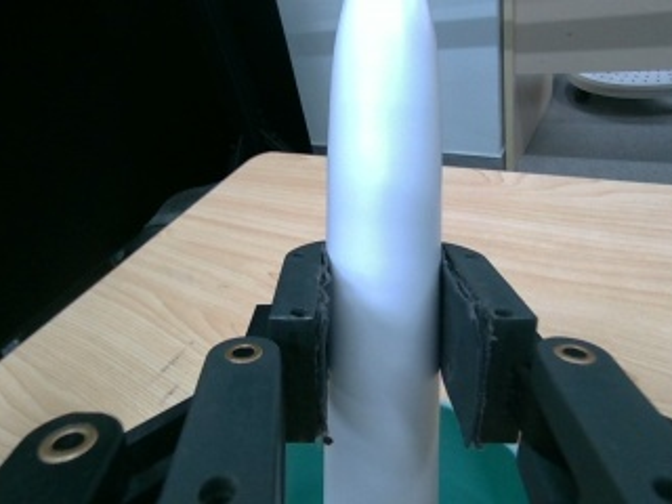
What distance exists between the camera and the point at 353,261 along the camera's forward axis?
8.8 centimetres

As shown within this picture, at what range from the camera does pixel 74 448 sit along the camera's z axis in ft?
0.183

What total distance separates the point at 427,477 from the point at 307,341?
4.4 centimetres

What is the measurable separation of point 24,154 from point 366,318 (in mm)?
978

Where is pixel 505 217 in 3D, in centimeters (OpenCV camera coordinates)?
(13.2, -2.7, 35.4)

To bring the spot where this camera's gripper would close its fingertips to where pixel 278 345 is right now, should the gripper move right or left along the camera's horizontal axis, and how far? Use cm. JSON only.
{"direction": "left", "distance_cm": 1.9}

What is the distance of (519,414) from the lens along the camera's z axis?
74mm

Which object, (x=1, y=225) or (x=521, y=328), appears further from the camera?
(x=1, y=225)

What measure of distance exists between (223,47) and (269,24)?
133 mm

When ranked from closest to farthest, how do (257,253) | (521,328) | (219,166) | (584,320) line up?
1. (521,328)
2. (584,320)
3. (257,253)
4. (219,166)

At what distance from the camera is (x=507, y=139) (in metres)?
1.337

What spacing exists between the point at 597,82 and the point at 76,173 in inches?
62.99

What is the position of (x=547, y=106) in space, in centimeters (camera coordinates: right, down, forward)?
(78.1, -53.9, 166.9)

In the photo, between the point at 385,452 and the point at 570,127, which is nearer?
the point at 385,452

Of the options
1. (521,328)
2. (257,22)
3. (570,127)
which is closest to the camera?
(521,328)

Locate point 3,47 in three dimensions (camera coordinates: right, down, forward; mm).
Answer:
(-573, -353, 788)

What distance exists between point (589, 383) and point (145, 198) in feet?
3.785

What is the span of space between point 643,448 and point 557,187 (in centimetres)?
35.5

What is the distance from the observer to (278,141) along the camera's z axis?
1.349 m

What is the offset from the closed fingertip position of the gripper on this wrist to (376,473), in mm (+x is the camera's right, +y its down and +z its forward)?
(-2, 37, -23)

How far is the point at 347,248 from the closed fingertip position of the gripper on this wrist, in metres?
0.025

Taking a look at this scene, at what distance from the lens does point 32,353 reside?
1.184 feet

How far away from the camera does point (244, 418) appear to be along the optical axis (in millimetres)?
56

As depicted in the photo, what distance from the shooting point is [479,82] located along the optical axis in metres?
1.272

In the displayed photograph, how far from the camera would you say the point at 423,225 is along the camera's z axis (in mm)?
89

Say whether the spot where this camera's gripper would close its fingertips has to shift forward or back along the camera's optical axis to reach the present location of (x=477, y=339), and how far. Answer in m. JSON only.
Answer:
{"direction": "back", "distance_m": 0.038}
